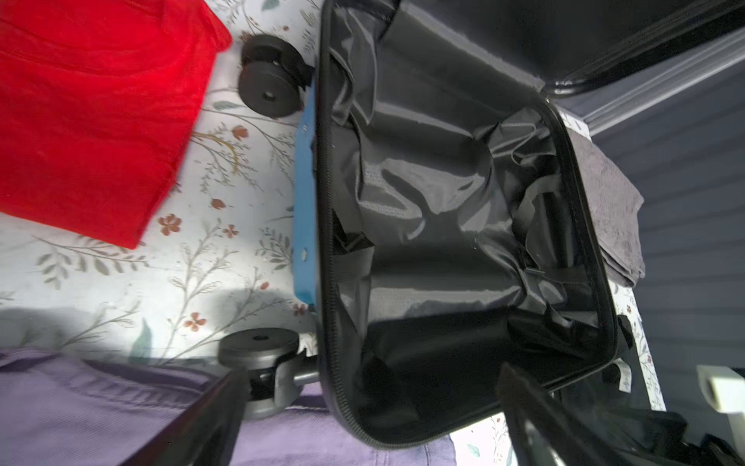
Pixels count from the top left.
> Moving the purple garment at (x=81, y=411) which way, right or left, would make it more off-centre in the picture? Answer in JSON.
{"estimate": "left"}
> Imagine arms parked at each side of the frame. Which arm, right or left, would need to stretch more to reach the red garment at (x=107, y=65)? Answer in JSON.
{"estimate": "right"}
